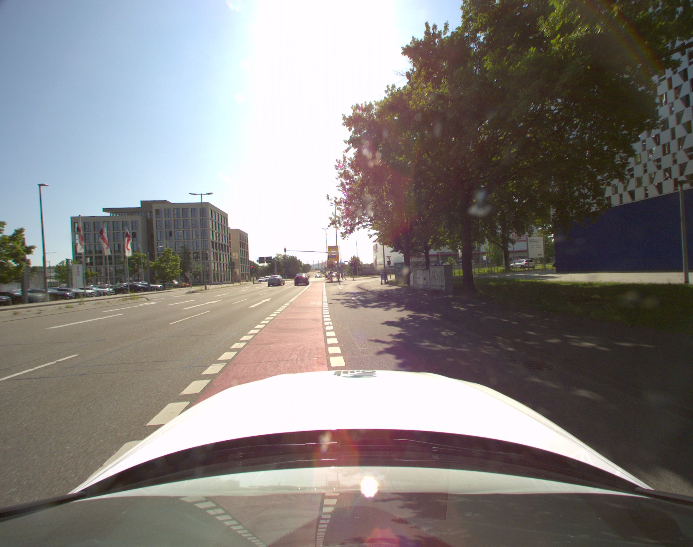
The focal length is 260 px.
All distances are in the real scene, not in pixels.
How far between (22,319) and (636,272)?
108ft

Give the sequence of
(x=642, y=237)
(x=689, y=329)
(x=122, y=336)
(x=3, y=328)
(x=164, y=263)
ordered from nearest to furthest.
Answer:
(x=689, y=329) → (x=122, y=336) → (x=3, y=328) → (x=642, y=237) → (x=164, y=263)

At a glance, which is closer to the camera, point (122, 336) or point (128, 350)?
point (128, 350)

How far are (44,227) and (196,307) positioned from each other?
2246 centimetres

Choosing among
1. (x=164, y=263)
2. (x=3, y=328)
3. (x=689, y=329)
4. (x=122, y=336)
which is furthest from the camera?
(x=164, y=263)

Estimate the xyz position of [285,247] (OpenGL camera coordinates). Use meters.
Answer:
(-11.70, 4.27, -46.09)

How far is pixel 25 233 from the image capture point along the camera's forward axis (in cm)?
2017

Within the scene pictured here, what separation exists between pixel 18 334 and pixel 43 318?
13.0 feet

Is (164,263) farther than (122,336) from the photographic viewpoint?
Yes

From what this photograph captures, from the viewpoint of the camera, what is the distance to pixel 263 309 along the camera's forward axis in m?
11.7

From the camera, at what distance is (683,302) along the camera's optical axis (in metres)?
7.10

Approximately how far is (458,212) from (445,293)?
14.3 feet

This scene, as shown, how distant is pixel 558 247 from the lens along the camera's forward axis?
23770 millimetres

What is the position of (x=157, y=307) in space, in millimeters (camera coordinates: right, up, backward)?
(-9907, -1767, -13220)

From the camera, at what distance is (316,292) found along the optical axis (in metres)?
22.3

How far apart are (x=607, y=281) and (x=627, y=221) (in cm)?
989

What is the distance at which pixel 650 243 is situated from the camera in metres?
17.1

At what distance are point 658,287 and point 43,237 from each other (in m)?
40.5

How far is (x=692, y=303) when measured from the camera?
6.91 meters

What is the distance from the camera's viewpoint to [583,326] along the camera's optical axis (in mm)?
5955

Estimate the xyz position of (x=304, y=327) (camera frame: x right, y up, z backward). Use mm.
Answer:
(-1324, -1543, -7284)

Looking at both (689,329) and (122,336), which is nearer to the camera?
(689,329)

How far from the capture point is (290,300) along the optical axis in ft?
50.0
